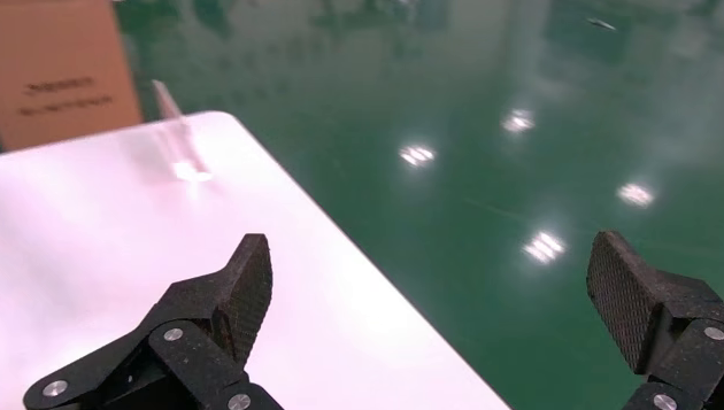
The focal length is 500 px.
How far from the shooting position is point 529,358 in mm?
1409

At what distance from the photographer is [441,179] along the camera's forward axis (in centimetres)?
205.6

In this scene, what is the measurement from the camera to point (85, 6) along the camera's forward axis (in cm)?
134.2

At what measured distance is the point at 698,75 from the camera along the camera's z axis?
109.42 inches

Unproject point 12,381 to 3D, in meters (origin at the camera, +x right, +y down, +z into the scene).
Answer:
(-0.378, 0.193, 0.563)

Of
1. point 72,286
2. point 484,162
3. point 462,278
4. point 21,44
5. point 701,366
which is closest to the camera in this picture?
point 701,366

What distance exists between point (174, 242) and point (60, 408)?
2.215ft

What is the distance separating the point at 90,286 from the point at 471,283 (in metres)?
1.214

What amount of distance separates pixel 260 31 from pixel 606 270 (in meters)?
3.360

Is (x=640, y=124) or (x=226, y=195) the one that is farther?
(x=640, y=124)

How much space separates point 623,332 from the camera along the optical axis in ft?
0.401

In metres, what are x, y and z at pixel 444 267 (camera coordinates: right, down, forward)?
(0.283, 0.213, 1.692)

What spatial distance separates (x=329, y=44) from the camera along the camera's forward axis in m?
3.094

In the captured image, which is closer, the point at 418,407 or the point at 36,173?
the point at 418,407

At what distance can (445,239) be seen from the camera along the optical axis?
1.796 metres

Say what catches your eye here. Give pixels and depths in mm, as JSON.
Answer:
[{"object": "table", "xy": [83, 263], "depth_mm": 695}, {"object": "green floor", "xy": [624, 115], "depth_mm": 2447}]

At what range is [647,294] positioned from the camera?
0.359ft

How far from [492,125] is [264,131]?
1.066 meters
